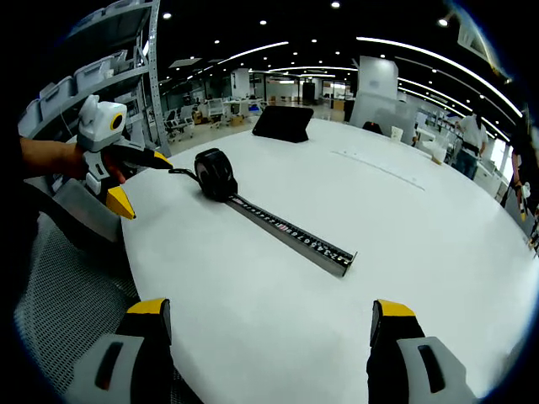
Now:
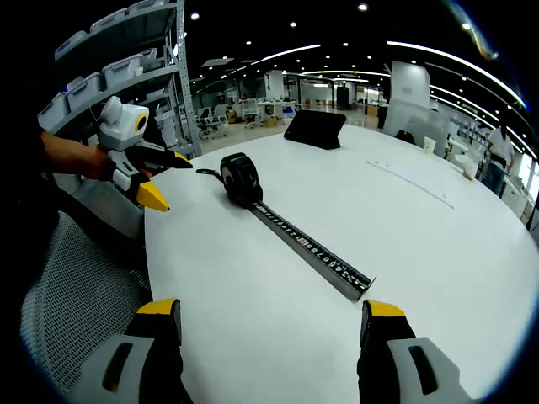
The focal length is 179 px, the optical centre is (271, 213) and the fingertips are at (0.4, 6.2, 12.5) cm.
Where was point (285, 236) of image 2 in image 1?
[264, 224]
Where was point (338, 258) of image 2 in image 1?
[318, 239]
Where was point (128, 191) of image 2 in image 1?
[99, 196]
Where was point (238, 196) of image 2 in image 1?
[214, 191]
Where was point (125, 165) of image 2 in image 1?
[97, 168]
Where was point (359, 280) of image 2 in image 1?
[342, 256]
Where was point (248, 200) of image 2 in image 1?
[224, 194]
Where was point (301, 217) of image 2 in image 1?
[278, 206]
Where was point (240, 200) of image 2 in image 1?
[215, 195]
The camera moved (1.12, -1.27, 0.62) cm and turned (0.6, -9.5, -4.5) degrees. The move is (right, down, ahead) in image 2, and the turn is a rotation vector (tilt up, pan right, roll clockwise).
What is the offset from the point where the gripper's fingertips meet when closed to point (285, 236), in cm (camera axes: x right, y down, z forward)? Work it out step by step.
In image 1: (264, 224)
Lens distortion: small
Without the rotation = (264, 224) rotated by (-0.6, 9.5, 4.5) degrees = (293, 227)
Parallax in y = 227 - 236 = -9 px, too small to triangulate
Depth by eye: about 24.2 cm
Right of the camera: about 2.0 cm
Down from the camera: about 3.0 cm
From the fingertips = (right, down, depth) - fingertips = (2.0, 3.0, 24.2) - (0.4, 6.2, 12.5) = (1.6, -3.2, 11.7) cm
If I closed now, would that point be between the fingertips? no
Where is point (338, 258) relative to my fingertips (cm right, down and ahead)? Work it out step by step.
In image 1: (318, 239)
Lens distortion: too large to triangulate
Depth by eye: about 19.9 cm
Right of the camera: about 8.0 cm
Down from the camera: about 5.4 cm
From the fingertips = (right, down, depth) - fingertips = (8.0, 5.4, 19.9) - (0.4, 6.2, 12.5) = (7.6, -0.8, 7.4) cm
If I closed now, would that point be between the fingertips? no
